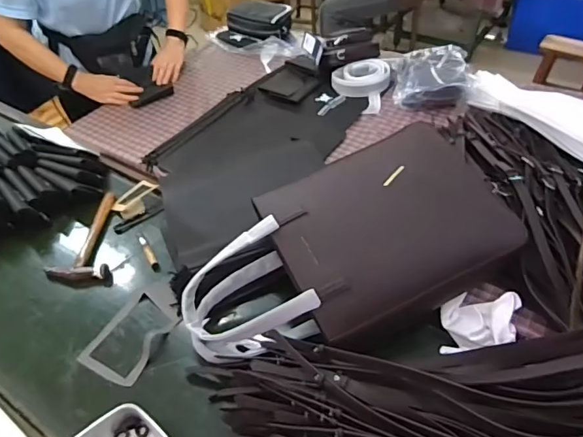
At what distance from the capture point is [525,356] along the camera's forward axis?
0.678 metres

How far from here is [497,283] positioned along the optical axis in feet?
2.559

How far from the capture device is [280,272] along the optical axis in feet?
2.818

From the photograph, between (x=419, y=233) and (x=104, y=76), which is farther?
(x=104, y=76)

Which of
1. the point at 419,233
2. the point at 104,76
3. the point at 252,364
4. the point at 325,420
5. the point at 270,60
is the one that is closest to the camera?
the point at 325,420

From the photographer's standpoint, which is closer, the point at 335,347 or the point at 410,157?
the point at 335,347

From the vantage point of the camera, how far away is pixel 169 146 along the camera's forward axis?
42.79 inches

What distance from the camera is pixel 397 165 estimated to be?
801mm

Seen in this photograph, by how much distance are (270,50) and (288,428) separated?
43.67 inches

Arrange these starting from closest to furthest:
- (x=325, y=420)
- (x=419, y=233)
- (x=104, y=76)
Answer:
(x=325, y=420), (x=419, y=233), (x=104, y=76)

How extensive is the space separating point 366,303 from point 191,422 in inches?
13.00

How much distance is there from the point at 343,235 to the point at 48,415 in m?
0.549

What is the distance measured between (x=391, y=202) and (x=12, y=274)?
0.766m

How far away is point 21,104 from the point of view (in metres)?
2.428

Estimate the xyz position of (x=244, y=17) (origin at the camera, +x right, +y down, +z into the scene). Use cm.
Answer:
(-15.4, -66.4, 151.4)

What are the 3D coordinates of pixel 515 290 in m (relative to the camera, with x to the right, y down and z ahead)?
(0.372, 0.120, 0.763)

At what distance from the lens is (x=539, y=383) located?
2.070 ft

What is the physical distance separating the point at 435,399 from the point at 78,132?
1.038 meters

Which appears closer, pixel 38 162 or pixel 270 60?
pixel 38 162

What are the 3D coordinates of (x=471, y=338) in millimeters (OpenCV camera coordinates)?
(291, 195, 742)

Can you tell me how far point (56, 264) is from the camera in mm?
927

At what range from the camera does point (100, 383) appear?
2.459ft

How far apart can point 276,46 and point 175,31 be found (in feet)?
1.000
